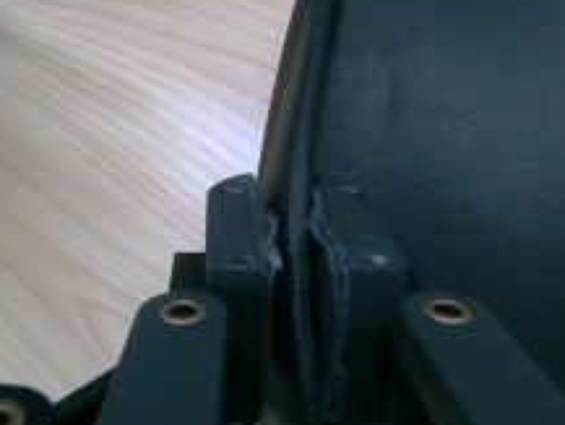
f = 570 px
Answer this for the image: the surface at (264,110) closer to the camera than the surface at (428,24)?
1. No
2. Yes
1. No
distance from camera to the surface at (467,400)?
1. 58 mm
2. 36 mm
3. 149 mm
4. 93 mm
1. 58 mm
Please identify which of the surface at (415,6) and the surface at (266,230) is nearest the camera.
1. the surface at (415,6)
2. the surface at (266,230)
2. the surface at (266,230)
Estimate the camera's range to the surface at (225,376).
1. 30 mm
2. 61 mm
2. 61 mm
Is the surface at (503,194) less than 96 mm away from where the picture was taken?
1. No
2. Yes
1. No
